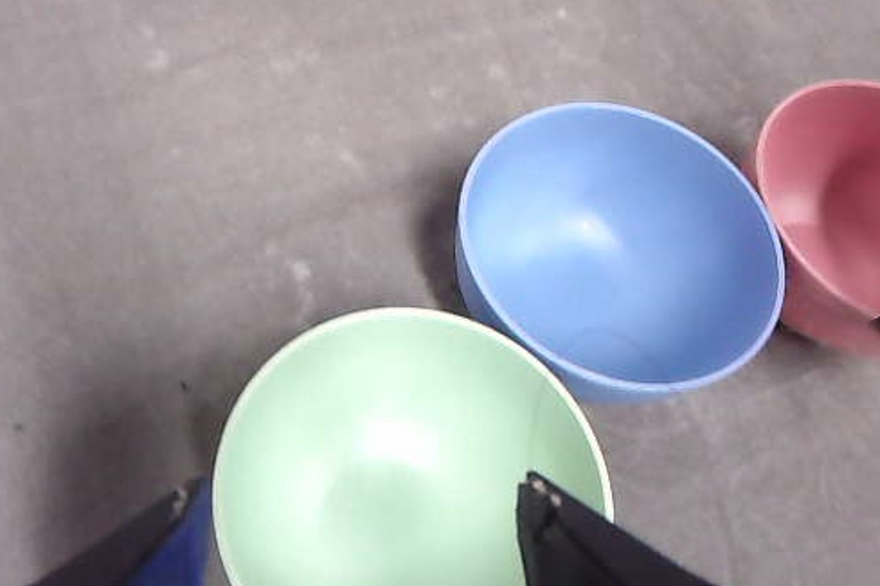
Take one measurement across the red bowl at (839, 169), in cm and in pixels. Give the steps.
True size ≈ 13.8 cm
Edges: (839, 81), (839, 347)
Size in the image = 347 - 81 = 266 px
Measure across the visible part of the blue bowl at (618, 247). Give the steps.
True size ≈ 14.6 cm
Edges: (485, 147), (753, 354)
Size in the image = √((753 - 485)² + (354 - 147)²) = 339 px
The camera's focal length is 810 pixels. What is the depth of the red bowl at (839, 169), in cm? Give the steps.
Distance from the camera = focal length · true size / size in the image = 810 · 13.8 / 266 = 42.0 cm
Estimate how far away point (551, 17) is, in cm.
52.6
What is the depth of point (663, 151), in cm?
40.4
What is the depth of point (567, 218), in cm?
43.5
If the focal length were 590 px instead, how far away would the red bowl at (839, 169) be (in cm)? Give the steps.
Distance from the camera = focal length · true size / size in the image = 590 · 13.8 / 266 = 30.6 cm
